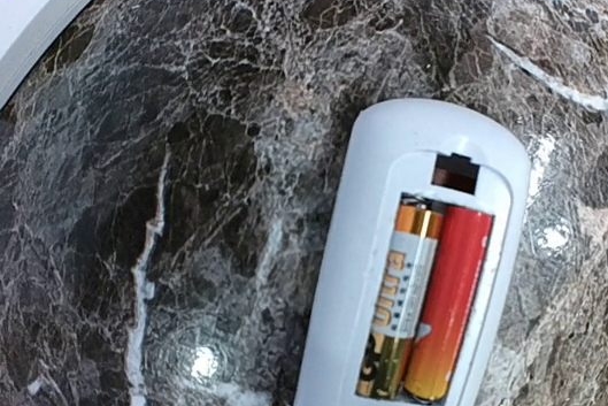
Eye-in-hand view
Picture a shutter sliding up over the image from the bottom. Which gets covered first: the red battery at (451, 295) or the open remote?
The red battery
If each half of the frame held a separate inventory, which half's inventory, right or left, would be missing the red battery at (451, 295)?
Left
